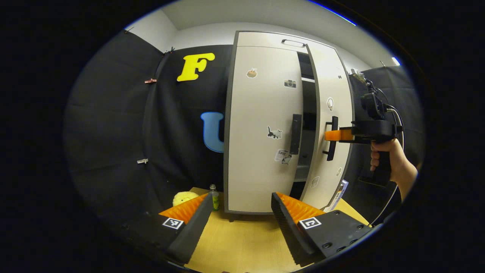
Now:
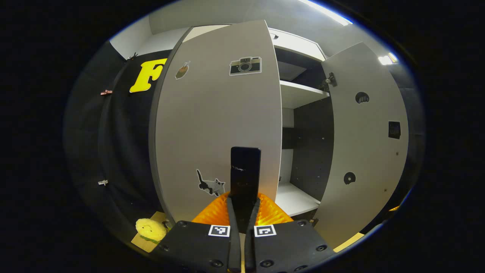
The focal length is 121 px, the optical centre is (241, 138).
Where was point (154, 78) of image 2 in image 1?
[200, 69]
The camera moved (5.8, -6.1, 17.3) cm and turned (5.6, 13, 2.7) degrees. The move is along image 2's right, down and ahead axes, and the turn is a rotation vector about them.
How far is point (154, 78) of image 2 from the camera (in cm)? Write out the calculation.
Match in image 1: (200, 69)
Lens distortion: too large to triangulate
Depth by eye ~ 53.1 cm
